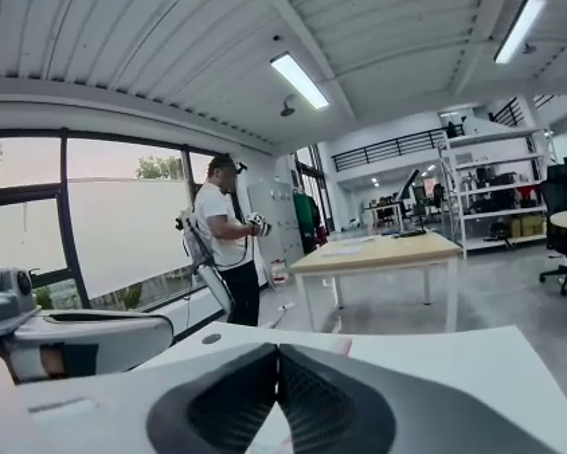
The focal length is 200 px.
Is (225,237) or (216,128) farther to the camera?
(216,128)

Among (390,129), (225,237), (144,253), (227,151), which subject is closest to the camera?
(225,237)

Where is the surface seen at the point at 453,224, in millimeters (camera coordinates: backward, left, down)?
(-2978, -2967, -89)

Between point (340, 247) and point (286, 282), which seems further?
point (286, 282)

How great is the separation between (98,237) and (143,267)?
0.617 meters

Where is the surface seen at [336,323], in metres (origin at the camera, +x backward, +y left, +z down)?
(-1.767, -0.508, 0.904)

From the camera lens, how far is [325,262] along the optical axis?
1221 mm

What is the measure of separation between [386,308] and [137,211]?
116.73 inches

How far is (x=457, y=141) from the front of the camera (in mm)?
2467

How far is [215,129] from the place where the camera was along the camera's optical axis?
2872 mm

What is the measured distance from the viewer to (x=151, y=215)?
2268 millimetres

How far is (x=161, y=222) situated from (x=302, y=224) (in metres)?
2.914

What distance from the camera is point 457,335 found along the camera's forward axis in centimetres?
29.3

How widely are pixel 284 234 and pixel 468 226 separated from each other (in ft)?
10.692

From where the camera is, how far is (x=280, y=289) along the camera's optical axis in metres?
3.127

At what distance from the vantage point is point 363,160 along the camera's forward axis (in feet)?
14.837

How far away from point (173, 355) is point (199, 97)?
110.65 inches

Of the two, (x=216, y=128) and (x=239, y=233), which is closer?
(x=239, y=233)

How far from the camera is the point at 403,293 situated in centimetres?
202.6

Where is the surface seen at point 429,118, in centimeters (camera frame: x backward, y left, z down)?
(-380.4, -327.2, -249.7)

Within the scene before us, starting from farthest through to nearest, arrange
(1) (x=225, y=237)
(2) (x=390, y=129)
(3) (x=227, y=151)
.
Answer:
1. (2) (x=390, y=129)
2. (3) (x=227, y=151)
3. (1) (x=225, y=237)

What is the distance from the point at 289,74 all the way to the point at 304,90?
0.359m

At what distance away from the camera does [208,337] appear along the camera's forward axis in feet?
1.644
